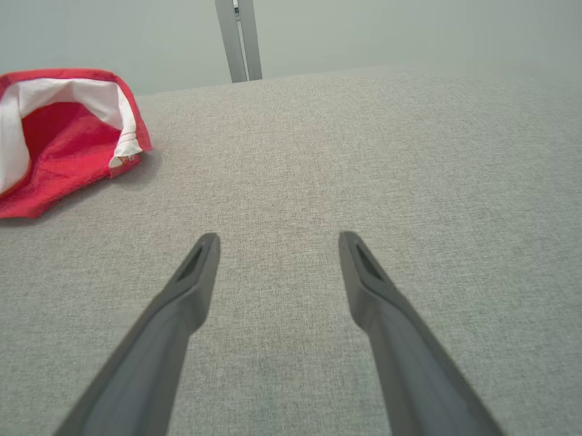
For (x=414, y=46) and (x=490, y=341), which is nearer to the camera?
(x=490, y=341)

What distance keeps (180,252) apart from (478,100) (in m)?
0.337

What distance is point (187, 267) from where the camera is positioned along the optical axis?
3.47 inches

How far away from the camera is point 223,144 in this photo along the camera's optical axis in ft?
0.947

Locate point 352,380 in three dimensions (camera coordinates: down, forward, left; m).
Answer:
(0.084, 0.156, -0.032)

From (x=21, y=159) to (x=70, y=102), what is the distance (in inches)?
2.43

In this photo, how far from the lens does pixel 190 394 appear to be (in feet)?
0.502

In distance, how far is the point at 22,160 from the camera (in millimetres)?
222

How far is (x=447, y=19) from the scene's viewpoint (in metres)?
0.661

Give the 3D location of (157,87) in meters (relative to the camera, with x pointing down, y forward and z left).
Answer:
(-0.321, 0.704, 0.326)

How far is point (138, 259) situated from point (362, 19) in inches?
27.27

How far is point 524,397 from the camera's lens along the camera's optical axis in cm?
14.9

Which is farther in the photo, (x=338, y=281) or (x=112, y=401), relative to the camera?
(x=338, y=281)

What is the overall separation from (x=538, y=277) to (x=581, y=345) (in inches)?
1.57

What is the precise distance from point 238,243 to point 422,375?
0.157m

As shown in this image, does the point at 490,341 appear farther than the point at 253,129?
No

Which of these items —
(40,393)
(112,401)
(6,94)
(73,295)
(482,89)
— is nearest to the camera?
(112,401)

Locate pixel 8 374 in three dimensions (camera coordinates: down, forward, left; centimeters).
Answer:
(9.4, 15.9, 16.9)

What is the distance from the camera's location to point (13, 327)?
0.573 ft

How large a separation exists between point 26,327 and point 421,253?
25.7 centimetres

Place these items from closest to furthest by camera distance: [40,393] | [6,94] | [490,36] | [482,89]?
[40,393] → [6,94] → [482,89] → [490,36]

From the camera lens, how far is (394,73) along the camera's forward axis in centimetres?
40.0

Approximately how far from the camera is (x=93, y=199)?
0.801 ft
